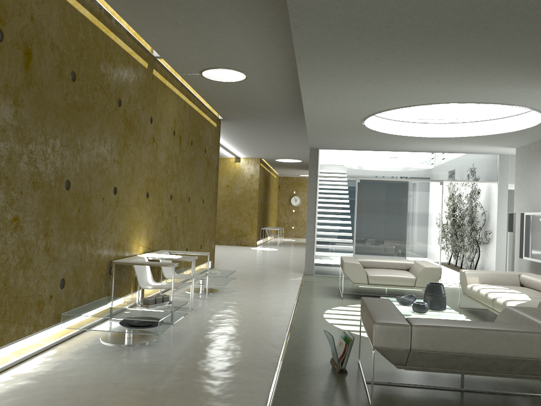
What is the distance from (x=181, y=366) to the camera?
150 inches

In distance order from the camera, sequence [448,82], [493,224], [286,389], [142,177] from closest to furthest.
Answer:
[286,389], [448,82], [142,177], [493,224]

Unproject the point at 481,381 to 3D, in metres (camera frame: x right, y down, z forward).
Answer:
(1.69, 1.43, 3.75)

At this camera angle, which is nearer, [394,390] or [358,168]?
[394,390]

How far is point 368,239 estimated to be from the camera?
9867 mm

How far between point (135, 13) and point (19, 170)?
2.23 m

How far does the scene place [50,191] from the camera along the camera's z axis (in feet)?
13.2

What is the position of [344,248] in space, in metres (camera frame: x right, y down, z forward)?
(1.58, 0.97, 9.95)

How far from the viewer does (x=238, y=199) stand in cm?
1746

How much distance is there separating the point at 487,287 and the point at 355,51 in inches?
151

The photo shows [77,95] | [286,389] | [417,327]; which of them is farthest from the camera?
[77,95]

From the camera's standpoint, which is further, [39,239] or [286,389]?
[39,239]

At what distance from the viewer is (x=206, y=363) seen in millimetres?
3908

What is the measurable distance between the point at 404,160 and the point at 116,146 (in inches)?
255

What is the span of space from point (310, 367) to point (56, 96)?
3173 millimetres

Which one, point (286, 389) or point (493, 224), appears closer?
point (286, 389)

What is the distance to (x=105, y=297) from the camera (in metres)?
4.98

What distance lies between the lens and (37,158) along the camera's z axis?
12.5 ft

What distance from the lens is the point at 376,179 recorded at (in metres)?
9.85

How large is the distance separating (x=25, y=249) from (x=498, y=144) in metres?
7.89

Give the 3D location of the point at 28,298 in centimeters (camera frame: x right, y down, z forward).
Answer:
(-195, 77, 378)

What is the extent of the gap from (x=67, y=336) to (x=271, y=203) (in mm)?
17756

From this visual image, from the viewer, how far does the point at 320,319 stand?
5.77 m
